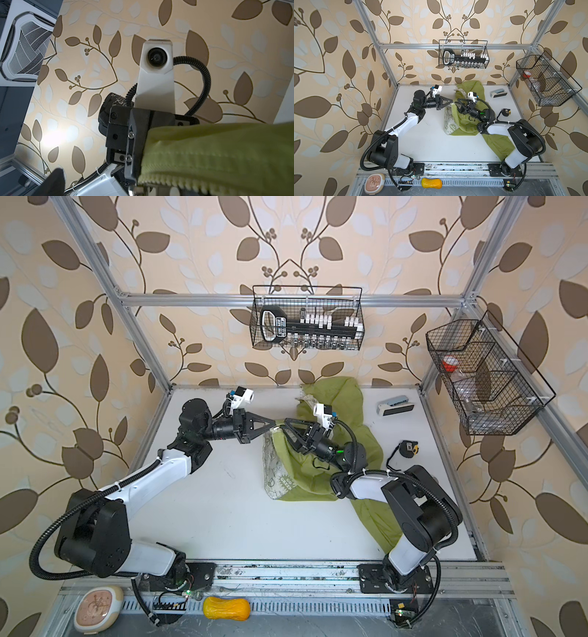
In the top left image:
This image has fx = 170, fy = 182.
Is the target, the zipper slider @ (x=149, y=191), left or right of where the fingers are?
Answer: right
